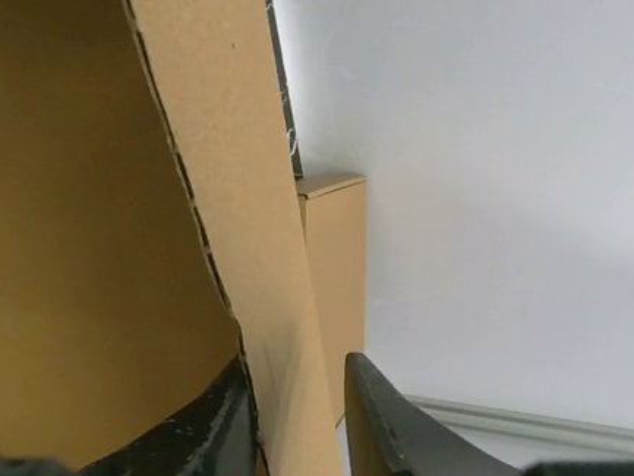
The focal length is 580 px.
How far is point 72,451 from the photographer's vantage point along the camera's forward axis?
246 millimetres

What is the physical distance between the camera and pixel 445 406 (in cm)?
81.0

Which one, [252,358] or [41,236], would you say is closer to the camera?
[252,358]

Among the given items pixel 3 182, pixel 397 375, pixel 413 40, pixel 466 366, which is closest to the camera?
pixel 3 182

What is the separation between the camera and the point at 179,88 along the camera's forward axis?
9.9cm

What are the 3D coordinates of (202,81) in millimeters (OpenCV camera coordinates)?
(-21, -29, 108)

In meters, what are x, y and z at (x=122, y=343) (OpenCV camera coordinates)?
(-0.069, 0.037, 0.199)

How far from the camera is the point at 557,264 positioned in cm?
63.5

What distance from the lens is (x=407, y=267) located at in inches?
27.86

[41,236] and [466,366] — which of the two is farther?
[466,366]

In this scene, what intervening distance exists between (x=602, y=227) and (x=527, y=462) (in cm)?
33.9

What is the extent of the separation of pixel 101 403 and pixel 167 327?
0.196 feet

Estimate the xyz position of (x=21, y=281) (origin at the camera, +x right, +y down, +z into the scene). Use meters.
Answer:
(-0.103, 0.015, 0.197)

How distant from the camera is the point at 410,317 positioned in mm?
752

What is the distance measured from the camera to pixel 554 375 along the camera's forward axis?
72.5cm

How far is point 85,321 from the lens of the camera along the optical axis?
0.198m

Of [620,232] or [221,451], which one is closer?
[221,451]

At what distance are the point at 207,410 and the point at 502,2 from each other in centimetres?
50.7

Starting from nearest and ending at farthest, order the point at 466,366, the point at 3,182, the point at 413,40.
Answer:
1. the point at 3,182
2. the point at 413,40
3. the point at 466,366

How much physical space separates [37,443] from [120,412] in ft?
0.208

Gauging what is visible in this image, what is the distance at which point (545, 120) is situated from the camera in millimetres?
554

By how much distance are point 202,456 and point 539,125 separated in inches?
21.63
